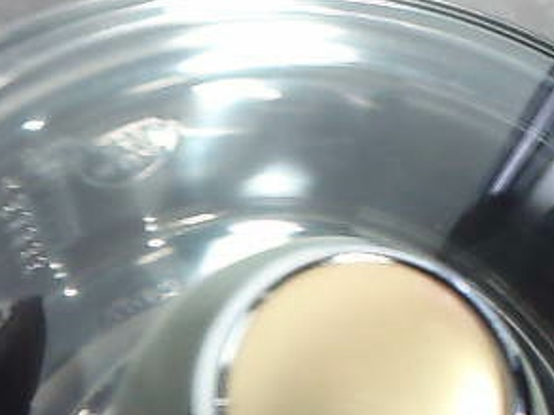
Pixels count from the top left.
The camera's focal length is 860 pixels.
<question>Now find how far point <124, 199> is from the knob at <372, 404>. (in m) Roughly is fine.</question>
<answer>Just about 0.11 meters.</answer>
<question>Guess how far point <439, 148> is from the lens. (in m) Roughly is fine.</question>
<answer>The camera is 0.23 meters from point <439, 148>.</answer>
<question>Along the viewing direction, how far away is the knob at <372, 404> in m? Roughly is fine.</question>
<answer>Roughly 0.12 meters from the viewpoint.</answer>
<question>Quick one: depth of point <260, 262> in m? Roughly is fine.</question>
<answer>Somewhere near 0.14 meters.</answer>
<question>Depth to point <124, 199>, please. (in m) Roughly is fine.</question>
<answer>The camera is 0.22 meters from point <124, 199>.</answer>
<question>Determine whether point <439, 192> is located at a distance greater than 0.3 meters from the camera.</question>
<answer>no</answer>
